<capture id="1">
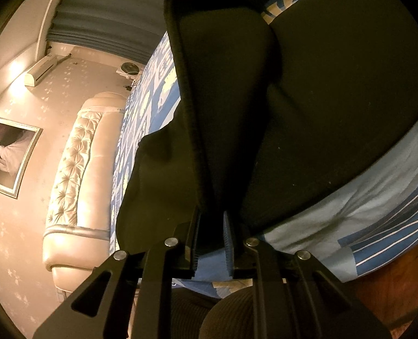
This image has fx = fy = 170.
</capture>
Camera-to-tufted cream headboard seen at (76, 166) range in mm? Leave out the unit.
1075

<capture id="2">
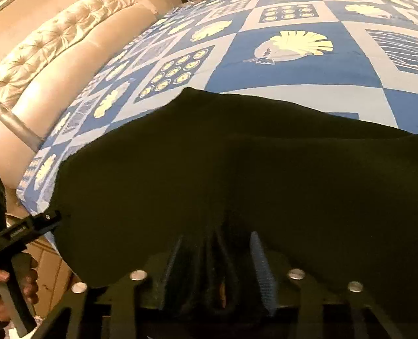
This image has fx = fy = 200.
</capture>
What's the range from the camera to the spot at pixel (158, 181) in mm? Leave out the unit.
181

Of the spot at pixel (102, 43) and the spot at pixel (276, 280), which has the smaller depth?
spot at pixel (276, 280)

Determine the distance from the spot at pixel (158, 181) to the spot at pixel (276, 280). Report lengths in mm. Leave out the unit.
138

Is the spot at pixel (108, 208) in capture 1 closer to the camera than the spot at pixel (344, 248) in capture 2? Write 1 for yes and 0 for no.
0

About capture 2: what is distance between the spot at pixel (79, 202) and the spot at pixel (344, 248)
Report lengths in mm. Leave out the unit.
277

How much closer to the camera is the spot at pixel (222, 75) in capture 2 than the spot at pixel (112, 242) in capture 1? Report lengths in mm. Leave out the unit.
519

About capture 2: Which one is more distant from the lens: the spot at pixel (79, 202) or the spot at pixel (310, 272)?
spot at pixel (79, 202)

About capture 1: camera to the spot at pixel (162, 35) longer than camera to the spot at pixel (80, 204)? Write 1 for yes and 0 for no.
1

